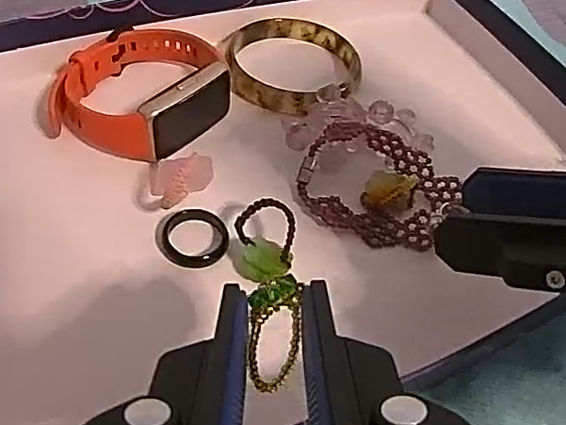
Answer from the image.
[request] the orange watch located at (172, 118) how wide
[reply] 0.068 meters
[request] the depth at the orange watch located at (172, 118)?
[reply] 0.206 meters
